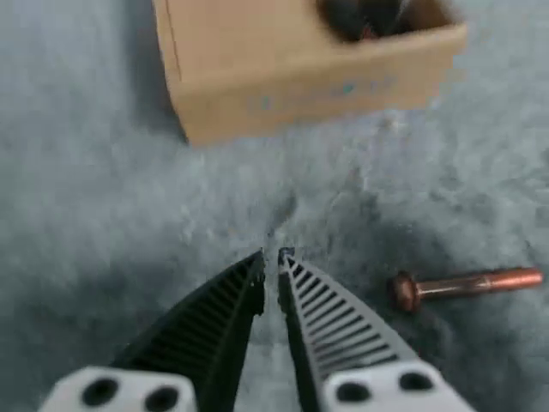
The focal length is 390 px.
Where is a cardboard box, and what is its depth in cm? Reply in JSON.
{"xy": [300, 77], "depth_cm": 18.5}
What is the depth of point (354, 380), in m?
0.073
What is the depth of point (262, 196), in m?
0.217
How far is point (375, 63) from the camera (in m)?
0.188
